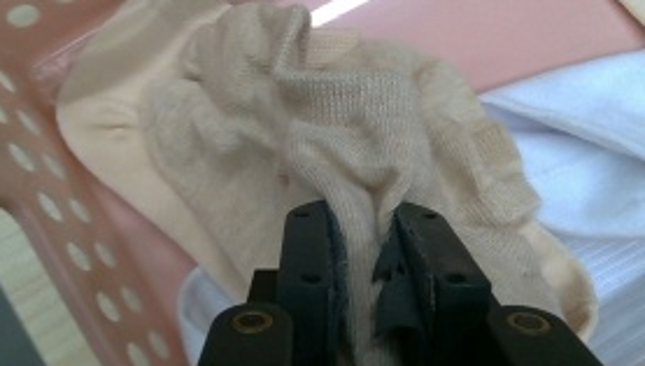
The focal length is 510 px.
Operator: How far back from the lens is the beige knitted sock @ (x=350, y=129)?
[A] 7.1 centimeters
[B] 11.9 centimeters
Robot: B
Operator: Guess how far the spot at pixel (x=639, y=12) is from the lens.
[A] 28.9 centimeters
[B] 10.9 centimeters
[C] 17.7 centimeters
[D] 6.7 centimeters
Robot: C
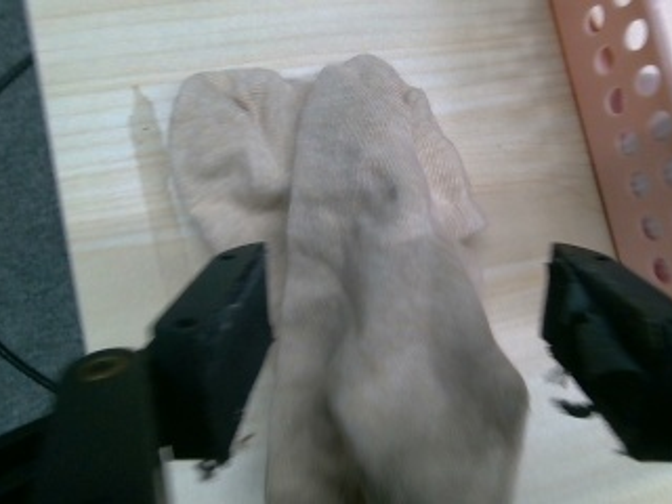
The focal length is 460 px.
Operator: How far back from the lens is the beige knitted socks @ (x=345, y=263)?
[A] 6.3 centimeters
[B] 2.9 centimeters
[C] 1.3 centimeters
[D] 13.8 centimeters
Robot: D
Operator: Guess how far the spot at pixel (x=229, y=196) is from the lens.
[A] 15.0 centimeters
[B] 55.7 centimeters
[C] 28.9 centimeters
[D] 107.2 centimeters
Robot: A
